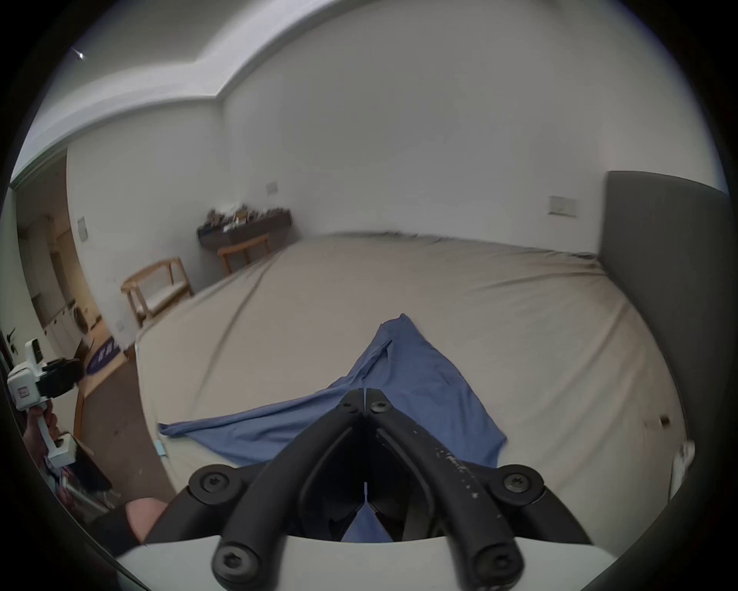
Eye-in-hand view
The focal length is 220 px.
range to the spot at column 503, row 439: 254mm
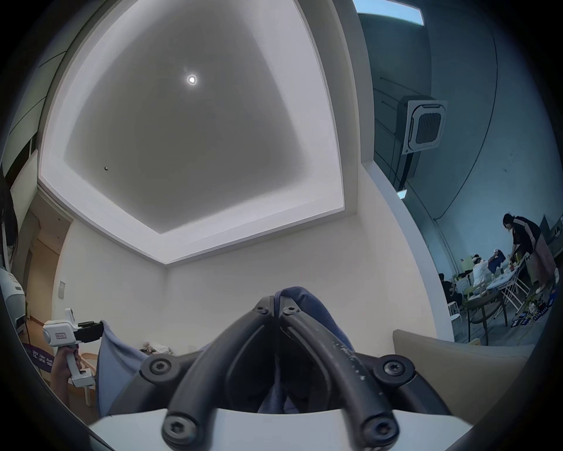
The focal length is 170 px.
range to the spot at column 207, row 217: 2044mm
